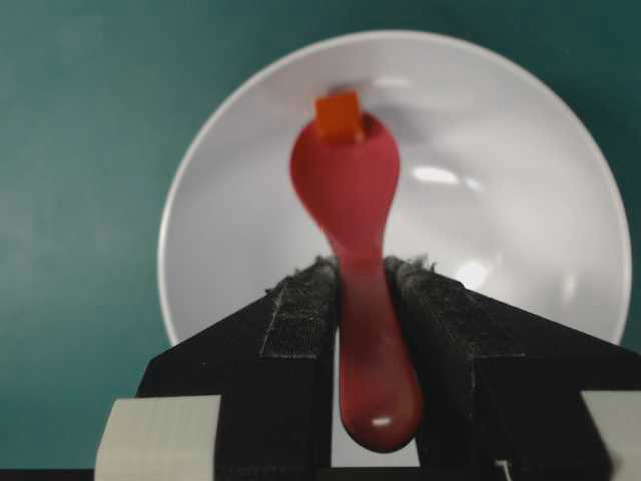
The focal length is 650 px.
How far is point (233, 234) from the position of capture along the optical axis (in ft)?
0.86

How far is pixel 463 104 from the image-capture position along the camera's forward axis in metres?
0.24

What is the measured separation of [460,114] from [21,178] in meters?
0.22

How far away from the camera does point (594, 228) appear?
8.39 inches

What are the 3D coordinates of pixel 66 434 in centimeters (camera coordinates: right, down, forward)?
(-12.1, 8.9, 31.4)

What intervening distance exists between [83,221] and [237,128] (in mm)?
115

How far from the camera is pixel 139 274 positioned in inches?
12.14

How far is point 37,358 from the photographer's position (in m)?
0.32

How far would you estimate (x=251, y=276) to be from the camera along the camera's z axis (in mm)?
266

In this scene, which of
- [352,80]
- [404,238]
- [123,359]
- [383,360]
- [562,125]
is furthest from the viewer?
[123,359]

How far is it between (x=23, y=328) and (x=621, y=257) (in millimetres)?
270

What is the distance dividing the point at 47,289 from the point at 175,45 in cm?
13.3

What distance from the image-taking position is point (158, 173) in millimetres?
308

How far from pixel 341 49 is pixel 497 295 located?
111 mm

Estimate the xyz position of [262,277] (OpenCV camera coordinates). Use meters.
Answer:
(-0.022, 0.011, 0.269)

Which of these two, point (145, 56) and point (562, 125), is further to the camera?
point (145, 56)

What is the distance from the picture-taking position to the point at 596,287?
211 millimetres

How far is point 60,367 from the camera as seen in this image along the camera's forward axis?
1.037ft

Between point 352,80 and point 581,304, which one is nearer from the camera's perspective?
point 581,304

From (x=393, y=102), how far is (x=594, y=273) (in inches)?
3.81

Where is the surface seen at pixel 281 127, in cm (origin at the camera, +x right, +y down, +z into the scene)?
(-1.3, -4.8, 25.4)

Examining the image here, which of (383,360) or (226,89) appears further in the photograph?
(226,89)

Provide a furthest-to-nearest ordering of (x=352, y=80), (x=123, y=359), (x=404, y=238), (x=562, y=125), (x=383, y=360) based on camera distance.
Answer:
(x=123, y=359) > (x=404, y=238) > (x=352, y=80) > (x=562, y=125) > (x=383, y=360)
